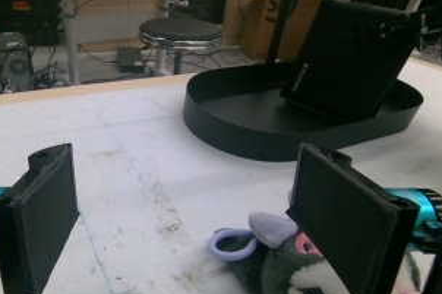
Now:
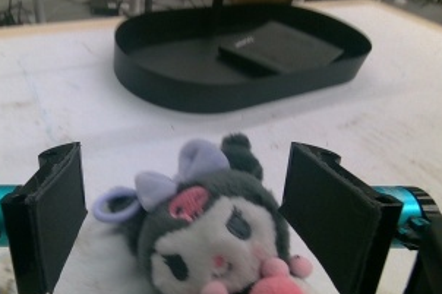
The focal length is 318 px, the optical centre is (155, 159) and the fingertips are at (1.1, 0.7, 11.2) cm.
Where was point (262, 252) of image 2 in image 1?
[401, 285]
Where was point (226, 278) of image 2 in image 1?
out of view
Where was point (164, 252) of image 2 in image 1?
[302, 285]
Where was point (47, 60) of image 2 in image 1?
[122, 114]
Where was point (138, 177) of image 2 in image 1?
[252, 218]
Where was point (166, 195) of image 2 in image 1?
[291, 233]
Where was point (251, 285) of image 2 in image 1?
out of view
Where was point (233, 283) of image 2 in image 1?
out of view
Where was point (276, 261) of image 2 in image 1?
out of view
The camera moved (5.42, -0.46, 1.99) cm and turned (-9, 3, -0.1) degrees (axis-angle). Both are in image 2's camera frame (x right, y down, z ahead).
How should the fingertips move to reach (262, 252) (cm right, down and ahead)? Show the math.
Match in image 1: (401, 285)
Lens distortion: small
Corrected for the turn = (401, 285) rotated by (9, -3, 0.1) degrees = (365, 227)
Parallax in x = 365 - 262 = 103 px
Pixels from centre = 365 - 155 = 210 px
Depth = (focal length * move right - pixels from centre * move ahead) / parallax = (318 * 5.42 - 210 * 1.99) / 103 = (1723.56 - 417.9) / 103 = 1305.66 / 103 = 12.7 cm
Right of the camera = (x - centre x) * depth / focal length = (262 - 155) * 12.7 / 318 = 4.3 cm
Down from the camera = (y - centre y) * depth / focal length = (252 - 159) * 12.7 / 318 = 3.7 cm
From the fingertips = (right, down, depth) - fingertips = (4.3, 3.7, 12.7) - (1.1, 0.7, 11.2) = (3.2, 3.0, 1.5) cm
Between the fingers? no
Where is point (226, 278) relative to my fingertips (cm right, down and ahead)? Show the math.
Match in image 1: out of view, so can't triangulate
Estimated depth: about 12.2 cm
Right of the camera = (x - centre x) * depth / focal length = (226 - 155) * 12.2 / 318 = 2.7 cm
Down from the camera = (y - centre y) * depth / focal length = (278 - 159) * 12.2 / 318 = 4.6 cm
From the fingertips = (right, down, depth) - fingertips = (2.7, 4.6, 12.2) - (1.1, 0.7, 11.2) = (1.6, 3.9, 1.0) cm
Between the fingers? no
